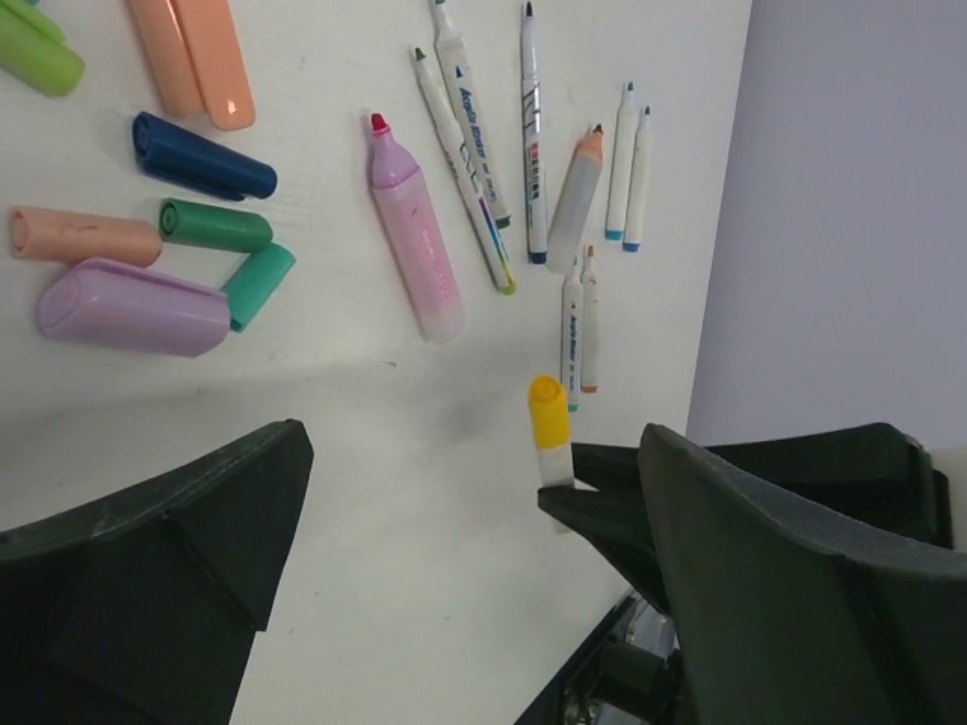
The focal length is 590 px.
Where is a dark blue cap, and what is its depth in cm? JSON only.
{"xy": [173, 154], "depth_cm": 15.7}
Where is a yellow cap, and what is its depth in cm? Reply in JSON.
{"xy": [549, 399], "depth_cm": 18.6}
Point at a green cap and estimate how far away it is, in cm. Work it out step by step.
Location: (186, 222)
Edges: (159, 218), (272, 238)
Span in pixels = √((272 - 159)² + (238 - 218)²) = 115 px
Real span ≈ 3.2 cm
Depth = focal length · real span / span in pixels = 590 · 3.2 / 115 = 16.4 cm
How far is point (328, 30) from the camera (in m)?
0.203
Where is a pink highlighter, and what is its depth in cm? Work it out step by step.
Location: (398, 182)
Edges: (374, 113), (449, 338)
Span in pixels = √((449 - 374)² + (338 - 113)²) = 237 px
Real span ≈ 10.1 cm
Depth = focal length · real span / span in pixels = 590 · 10.1 / 237 = 25.1 cm
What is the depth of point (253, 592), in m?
0.116
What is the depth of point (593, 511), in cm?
21.9
